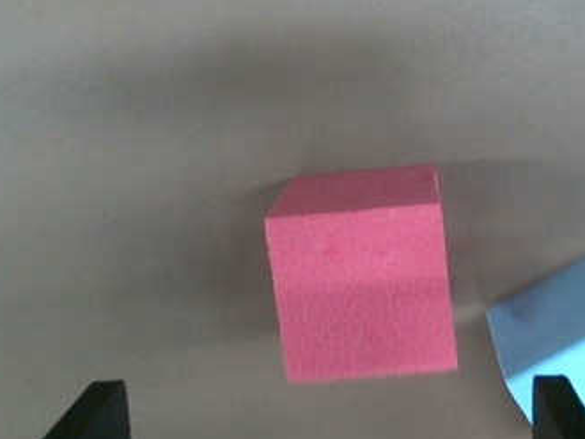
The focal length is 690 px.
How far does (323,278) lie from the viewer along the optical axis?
23.4 centimetres

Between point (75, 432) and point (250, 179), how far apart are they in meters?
0.163

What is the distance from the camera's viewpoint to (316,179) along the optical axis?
27.4 cm

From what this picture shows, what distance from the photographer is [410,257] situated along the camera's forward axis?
227 millimetres

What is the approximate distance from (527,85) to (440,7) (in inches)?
1.81

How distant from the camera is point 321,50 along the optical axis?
10.50 inches

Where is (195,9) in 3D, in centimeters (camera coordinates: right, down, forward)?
(-3.8, -8.3, 27.0)

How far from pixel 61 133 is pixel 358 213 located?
139 millimetres

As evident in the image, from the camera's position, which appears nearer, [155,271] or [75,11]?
[75,11]

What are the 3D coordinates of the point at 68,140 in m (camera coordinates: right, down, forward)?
(-0.092, -0.033, 0.294)

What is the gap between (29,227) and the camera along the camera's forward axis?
30.7 cm

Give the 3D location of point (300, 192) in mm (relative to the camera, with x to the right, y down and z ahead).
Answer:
(3, -11, 259)

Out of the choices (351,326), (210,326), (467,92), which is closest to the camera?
(351,326)

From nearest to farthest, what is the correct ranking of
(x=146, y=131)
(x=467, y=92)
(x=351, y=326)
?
(x=351, y=326)
(x=467, y=92)
(x=146, y=131)

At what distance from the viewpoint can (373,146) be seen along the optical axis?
0.275 m

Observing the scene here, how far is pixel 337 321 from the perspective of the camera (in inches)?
9.34

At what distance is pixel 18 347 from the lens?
1.064 ft

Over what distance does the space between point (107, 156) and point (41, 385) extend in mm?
110

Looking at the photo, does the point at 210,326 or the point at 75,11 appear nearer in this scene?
the point at 75,11

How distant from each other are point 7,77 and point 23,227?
64 mm

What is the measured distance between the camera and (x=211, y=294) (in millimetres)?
303

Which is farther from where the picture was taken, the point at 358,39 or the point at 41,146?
the point at 41,146

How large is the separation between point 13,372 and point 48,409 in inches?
0.90
